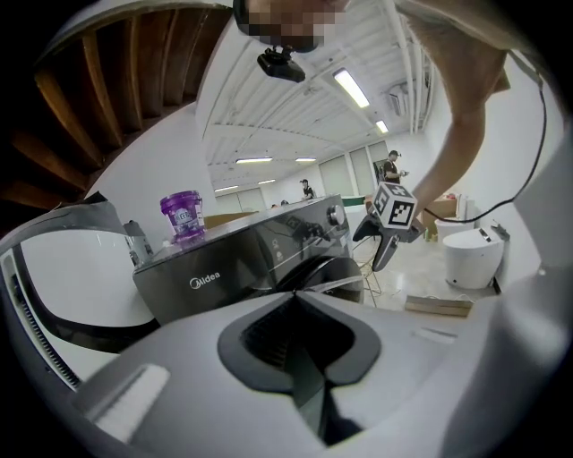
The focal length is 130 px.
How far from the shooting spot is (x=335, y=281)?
1.018ft

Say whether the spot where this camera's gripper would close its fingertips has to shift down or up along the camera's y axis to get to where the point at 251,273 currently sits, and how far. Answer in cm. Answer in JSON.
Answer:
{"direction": "down", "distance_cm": 2.7}

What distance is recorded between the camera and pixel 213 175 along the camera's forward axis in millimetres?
4034

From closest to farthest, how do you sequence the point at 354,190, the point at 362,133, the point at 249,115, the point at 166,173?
1. the point at 166,173
2. the point at 249,115
3. the point at 362,133
4. the point at 354,190

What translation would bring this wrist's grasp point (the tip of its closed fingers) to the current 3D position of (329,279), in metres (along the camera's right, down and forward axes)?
(0.087, 0.071, 0.188)

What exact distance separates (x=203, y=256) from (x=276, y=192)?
19.464 ft

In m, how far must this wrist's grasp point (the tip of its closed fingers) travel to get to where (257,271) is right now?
0.137

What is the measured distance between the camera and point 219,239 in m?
0.194

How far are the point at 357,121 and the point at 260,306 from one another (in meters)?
4.237

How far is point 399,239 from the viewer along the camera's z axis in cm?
25.8

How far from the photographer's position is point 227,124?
1.992 meters

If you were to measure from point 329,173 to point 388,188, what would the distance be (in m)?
5.992

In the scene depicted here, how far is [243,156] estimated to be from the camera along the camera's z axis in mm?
3541

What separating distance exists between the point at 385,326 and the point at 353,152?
610.6 cm

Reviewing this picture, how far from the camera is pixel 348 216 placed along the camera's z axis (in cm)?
272.1

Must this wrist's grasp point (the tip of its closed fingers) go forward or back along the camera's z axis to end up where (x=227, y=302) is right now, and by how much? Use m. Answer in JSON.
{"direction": "forward", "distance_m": 0.083}

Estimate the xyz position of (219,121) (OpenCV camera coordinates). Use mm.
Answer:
(-1178, -1812, 1811)

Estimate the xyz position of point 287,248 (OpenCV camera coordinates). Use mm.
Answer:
(-2, 44, 275)

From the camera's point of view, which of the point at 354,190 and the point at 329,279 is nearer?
the point at 329,279

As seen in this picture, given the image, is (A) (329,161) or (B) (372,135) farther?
(A) (329,161)

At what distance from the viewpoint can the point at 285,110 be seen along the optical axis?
204.1 cm

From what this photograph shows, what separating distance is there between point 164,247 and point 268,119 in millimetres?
2852

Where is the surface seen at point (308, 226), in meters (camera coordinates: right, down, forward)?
(0.047, 0.000, 0.321)

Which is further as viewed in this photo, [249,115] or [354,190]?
[354,190]

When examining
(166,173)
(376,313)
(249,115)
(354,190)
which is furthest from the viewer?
(354,190)

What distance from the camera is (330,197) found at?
416 mm

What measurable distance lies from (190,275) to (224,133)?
3015mm
